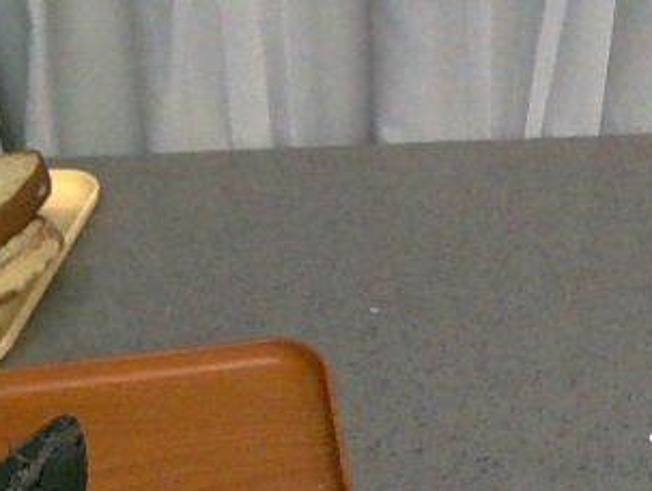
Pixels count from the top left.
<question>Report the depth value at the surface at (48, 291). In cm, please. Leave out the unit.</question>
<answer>54.7</answer>
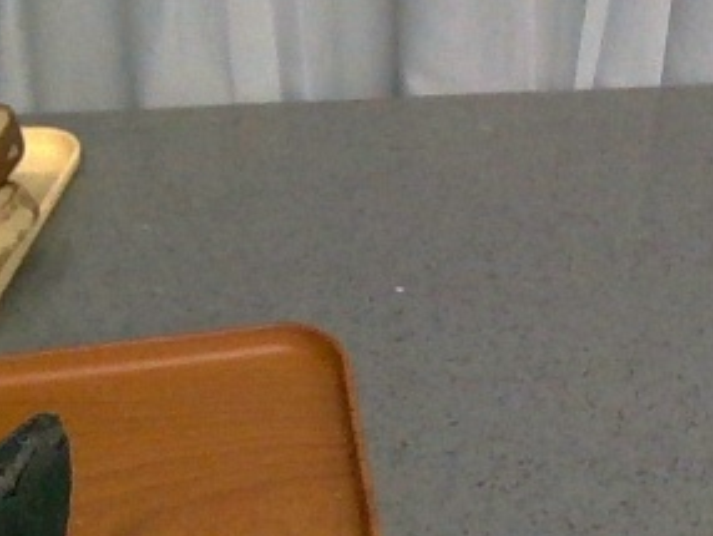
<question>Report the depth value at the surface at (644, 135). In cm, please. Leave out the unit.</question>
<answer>63.9</answer>
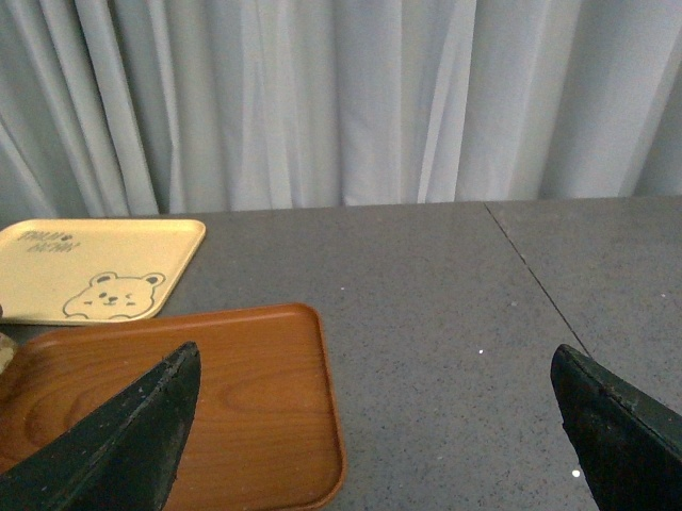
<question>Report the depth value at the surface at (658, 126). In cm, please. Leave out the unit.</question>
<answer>66.9</answer>
